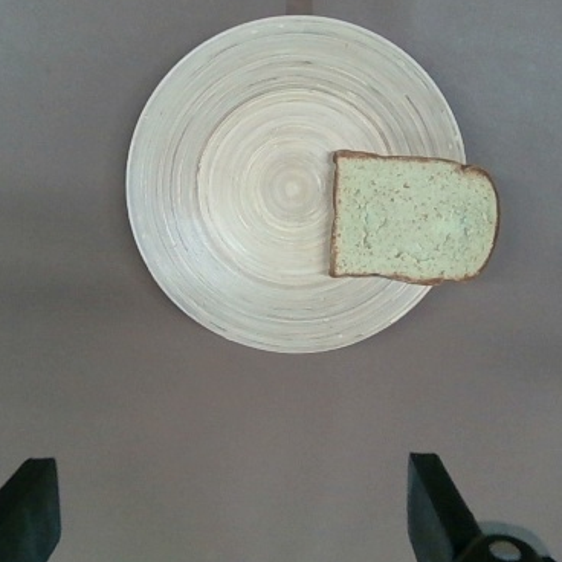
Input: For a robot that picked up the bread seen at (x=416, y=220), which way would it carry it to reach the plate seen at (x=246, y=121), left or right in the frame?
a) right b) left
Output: b
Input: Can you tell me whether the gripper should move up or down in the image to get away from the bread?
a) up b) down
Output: b
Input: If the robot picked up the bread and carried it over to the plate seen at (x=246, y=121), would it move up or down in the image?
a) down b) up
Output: b
